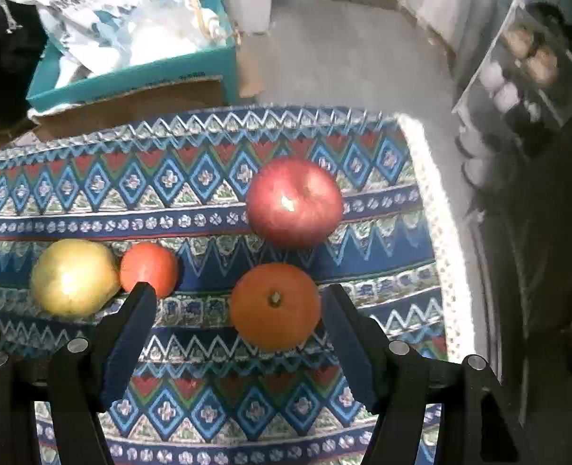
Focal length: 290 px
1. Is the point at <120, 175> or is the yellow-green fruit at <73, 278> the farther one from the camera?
The point at <120, 175>.
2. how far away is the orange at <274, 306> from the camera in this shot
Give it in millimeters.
Around 182 mm.
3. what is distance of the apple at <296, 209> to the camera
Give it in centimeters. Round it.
Around 20 cm.
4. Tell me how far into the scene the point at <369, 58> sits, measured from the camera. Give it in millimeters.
Around 958 mm.
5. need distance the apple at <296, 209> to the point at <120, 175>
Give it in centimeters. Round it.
Around 17 cm.
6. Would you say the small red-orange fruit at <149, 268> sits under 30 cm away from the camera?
Yes.
